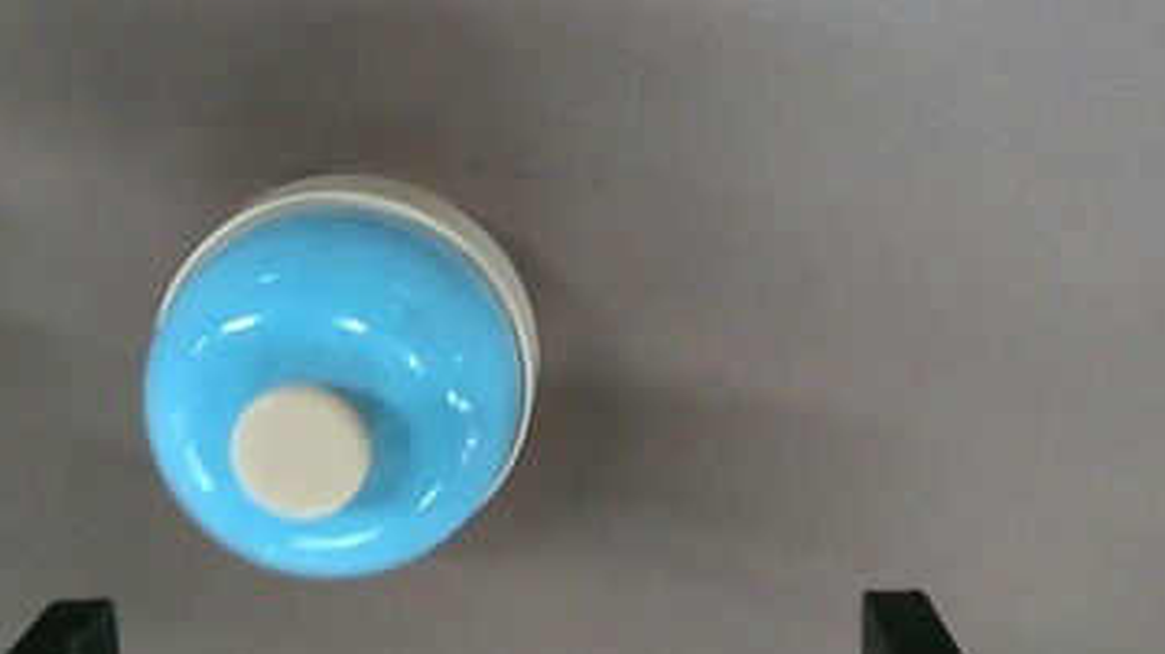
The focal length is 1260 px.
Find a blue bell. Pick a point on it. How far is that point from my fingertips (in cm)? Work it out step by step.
Where the fingertips would meet: at (490, 616), depth ≈ 16.4 cm
Blue bell: at (340, 382), depth ≈ 18.0 cm
Forward = object depth − fingertip depth = 18.0 − 16.4 = 1.6 cm
Right of the fingertips ≈ -2.3 cm
Down from the fingertips ≈ -2.8 cm
Total distance = √(forward² + right² + down²) = √(1.6² + (-2.3)² + (-2.8)²) = 4.0 cm
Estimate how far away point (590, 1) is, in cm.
20.6
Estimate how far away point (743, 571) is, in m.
0.22
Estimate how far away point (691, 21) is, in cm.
20.7
